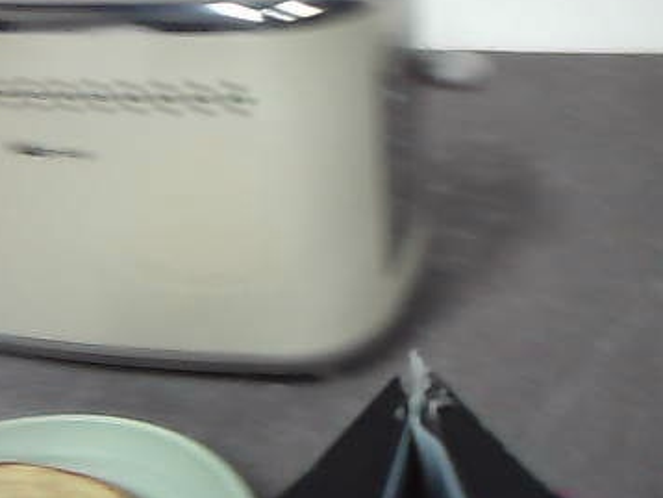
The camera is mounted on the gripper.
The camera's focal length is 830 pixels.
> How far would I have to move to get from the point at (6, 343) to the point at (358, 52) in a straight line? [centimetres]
About 23 cm apart.
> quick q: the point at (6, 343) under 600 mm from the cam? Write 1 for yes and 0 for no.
1
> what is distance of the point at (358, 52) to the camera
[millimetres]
Somewhere near 318 mm.
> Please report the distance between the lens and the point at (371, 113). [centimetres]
Close to 34 cm.
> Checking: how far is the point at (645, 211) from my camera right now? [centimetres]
That's 49 cm.
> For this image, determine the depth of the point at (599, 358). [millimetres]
Around 385 mm.
